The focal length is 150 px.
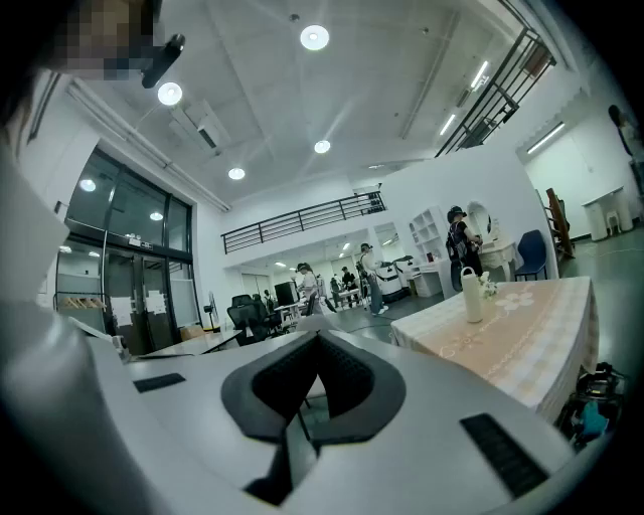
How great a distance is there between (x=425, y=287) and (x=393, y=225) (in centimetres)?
276.4

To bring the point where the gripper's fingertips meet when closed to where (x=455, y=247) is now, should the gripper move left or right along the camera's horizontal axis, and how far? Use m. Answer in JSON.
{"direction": "right", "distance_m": 2.017}

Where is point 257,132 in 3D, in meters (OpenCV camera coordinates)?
(-1.965, -3.881, 3.847)

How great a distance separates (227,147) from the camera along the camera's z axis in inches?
155.39

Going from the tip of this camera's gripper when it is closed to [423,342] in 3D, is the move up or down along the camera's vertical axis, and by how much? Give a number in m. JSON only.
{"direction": "down", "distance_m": 0.271}

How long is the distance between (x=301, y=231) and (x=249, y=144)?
11.556ft

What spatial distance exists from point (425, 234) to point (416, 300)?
5.234 ft

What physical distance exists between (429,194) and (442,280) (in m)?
1.918

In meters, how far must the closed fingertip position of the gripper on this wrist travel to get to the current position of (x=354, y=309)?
4.644

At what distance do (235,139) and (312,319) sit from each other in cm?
560.9

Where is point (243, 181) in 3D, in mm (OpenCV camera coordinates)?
(-3068, -2950, 5414)

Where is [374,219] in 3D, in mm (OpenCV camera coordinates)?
(1923, -1208, 5013)

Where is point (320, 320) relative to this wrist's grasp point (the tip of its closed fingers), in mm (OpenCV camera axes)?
(18, 516, 1145)

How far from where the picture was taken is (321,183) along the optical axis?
561.6 centimetres

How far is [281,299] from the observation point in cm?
315.4

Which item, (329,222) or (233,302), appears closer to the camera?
(233,302)

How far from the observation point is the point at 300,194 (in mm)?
5554

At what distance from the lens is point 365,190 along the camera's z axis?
6.283 metres

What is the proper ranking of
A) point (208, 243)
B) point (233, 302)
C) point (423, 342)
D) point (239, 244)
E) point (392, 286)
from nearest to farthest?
1. point (423, 342)
2. point (233, 302)
3. point (392, 286)
4. point (208, 243)
5. point (239, 244)

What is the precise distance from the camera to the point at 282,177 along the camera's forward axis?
5.754 meters

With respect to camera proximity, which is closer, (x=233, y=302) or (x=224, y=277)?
(x=233, y=302)

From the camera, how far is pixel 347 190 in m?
5.527

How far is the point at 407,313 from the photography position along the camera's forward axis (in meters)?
2.652

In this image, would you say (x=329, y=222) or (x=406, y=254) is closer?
(x=406, y=254)

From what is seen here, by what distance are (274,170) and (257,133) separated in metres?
1.637

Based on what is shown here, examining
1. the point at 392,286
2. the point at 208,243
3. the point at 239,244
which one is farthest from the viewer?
the point at 239,244

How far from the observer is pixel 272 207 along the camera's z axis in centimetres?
551.1
